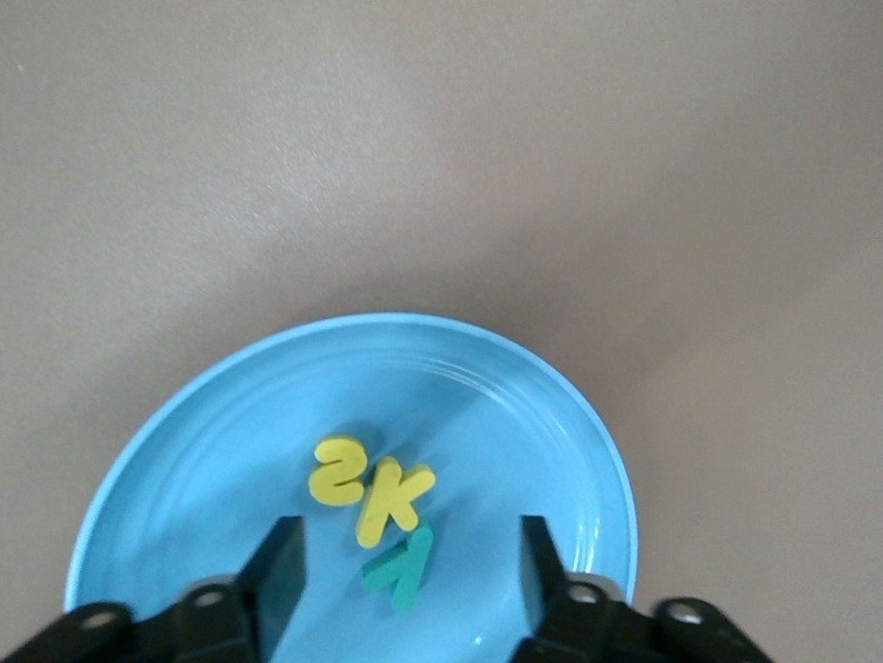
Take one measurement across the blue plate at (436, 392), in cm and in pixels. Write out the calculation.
Physical span ≈ 18.2 cm
Opposite edges: (100, 488), (628, 488)
Span in the image = 628 − 100 = 528 px
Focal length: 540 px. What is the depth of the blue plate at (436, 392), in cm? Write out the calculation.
Distance = focal length × physical span / span in the image = 540 × 18.2 / 528 = 18.6 cm
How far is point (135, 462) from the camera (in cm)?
16.5
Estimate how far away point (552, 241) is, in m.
0.218
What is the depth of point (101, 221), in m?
0.177
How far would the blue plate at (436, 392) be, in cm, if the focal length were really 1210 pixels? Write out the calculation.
Distance = focal length × physical span / span in the image = 1210 × 18.2 / 528 = 41.7 cm
